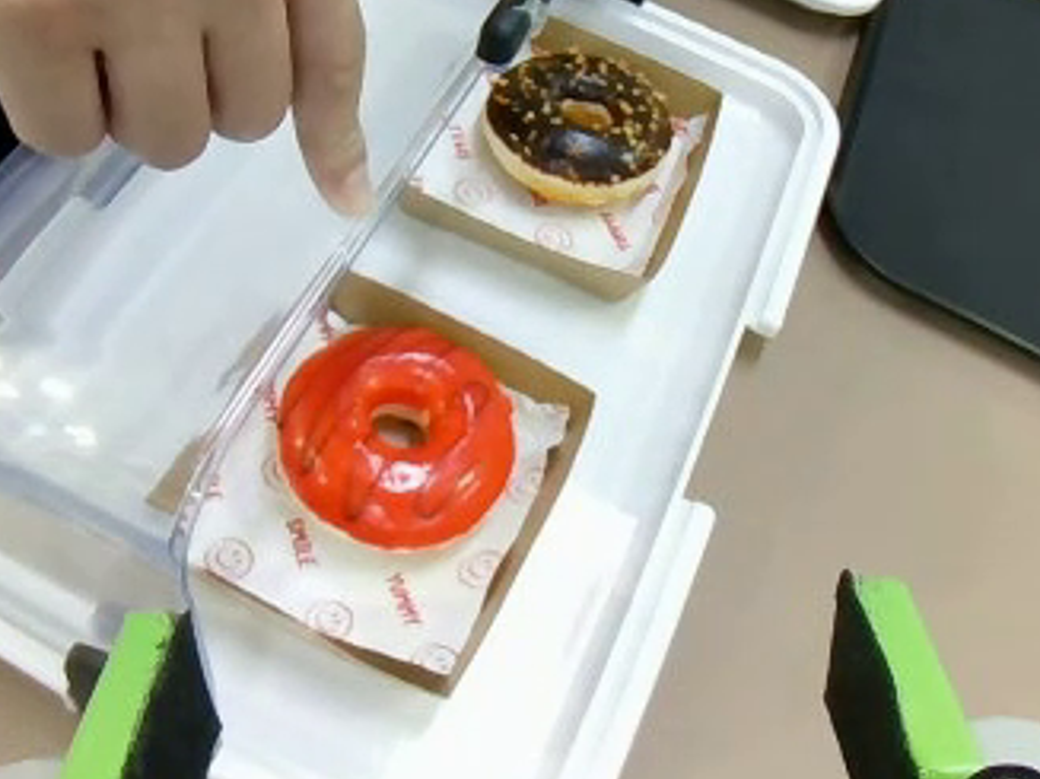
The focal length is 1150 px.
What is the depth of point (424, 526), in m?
0.414
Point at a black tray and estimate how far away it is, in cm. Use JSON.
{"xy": [1019, 179], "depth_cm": 63.2}
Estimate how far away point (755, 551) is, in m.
0.465
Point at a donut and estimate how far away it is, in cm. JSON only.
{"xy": [399, 424], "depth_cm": 45.0}
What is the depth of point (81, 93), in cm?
23.3
